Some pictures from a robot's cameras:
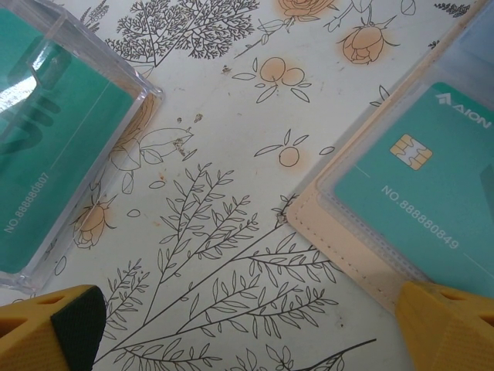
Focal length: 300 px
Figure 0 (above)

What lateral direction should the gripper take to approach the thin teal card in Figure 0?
right
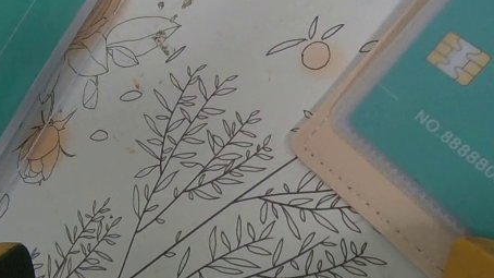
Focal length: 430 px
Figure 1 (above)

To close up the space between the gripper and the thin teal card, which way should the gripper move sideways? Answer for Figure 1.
right
